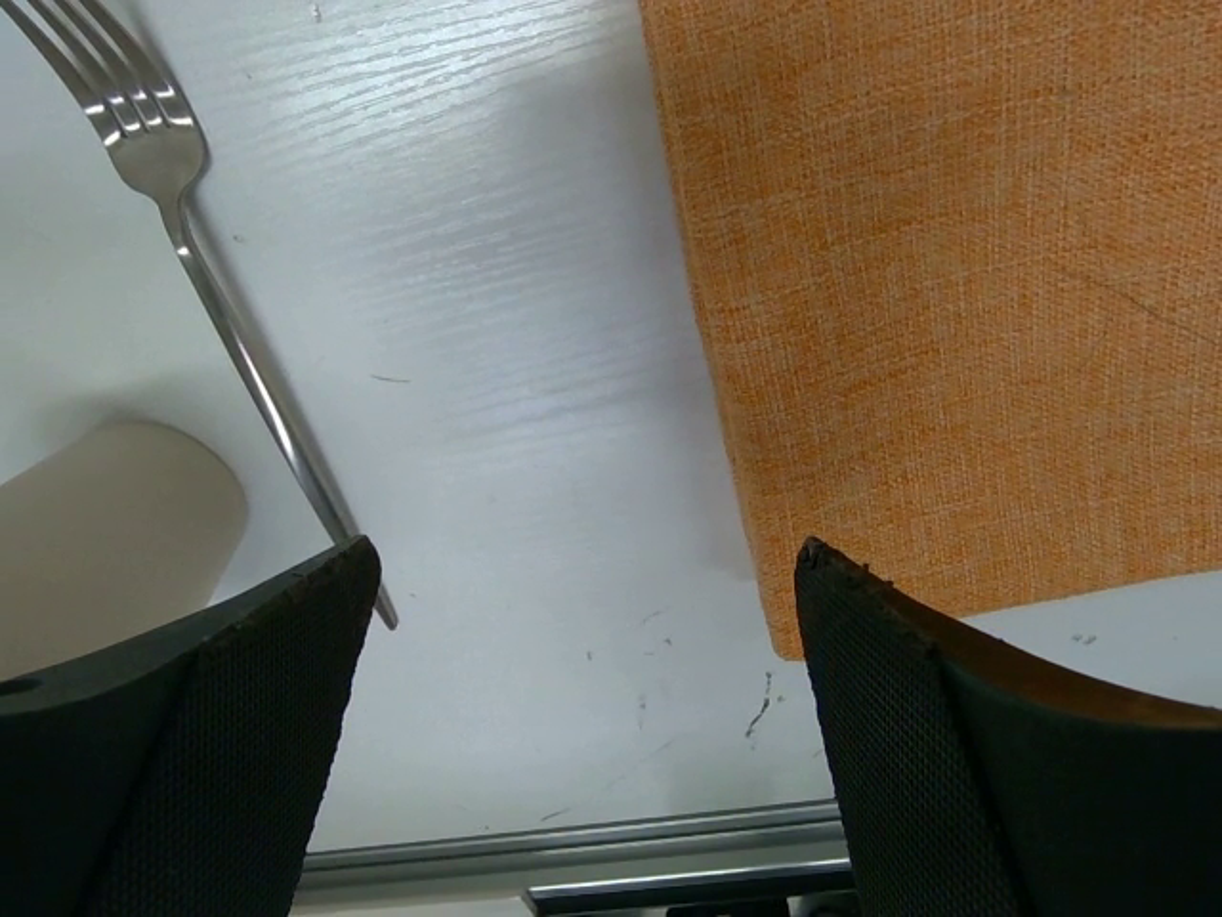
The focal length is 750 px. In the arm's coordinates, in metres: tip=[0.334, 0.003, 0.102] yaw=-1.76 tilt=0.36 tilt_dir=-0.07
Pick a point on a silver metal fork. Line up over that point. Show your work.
Silver metal fork: at (134, 104)
Spot straight below the gripper: (606, 369)
Gap right in the picture ≈ -0.121 m
Gap up in the picture ≈ 0.075 m
Picture right, in the arm's axes = (cos(yaw), sin(yaw)) = (cos(-1.76), sin(-1.76)) = (-0.188, -0.982)
Picture up, in the arm's axes = (-sin(yaw), cos(yaw)) = (0.982, -0.188)
Move = gap right × picture right + gap up × picture up = -0.121 × (-0.188, -0.982) + 0.075 × (0.982, -0.188) = (0.096, 0.105) m
Goal = tip + move = (0.334, 0.003) + (0.096, 0.105) = (0.430, 0.108) m
Length of the move = √(0.096² + 0.105²) = 0.142 m
Lined up before the move (within 0.02 m)? 0.142 ≥ 0.02, so no
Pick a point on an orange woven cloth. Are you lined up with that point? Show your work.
Orange woven cloth: at (951, 201)
Spot straight below the gripper: (606, 369)
Gap right in the picture ≈ 0.086 m
Gap up in the picture ≈ 0.054 m
Picture right, in the arm's axes = (cos(yaw), sin(yaw)) = (cos(-1.76), sin(-1.76)) = (-0.188, -0.982)
Picture up, in the arm's axes = (-sin(yaw), cos(yaw)) = (0.982, -0.188)
Move = gap right × picture right + gap up × picture up = 0.086 × (-0.188, -0.982) + 0.054 × (0.982, -0.188) = (0.037, -0.095) m
Goal = tip + move = (0.334, 0.003) + (0.037, -0.095) = (0.371, -0.092) m
Length of the move = √(0.037² + (-0.095)²) = 0.102 m
Lined up (within 0.02 m)? 0.102 ≥ 0.02, so no
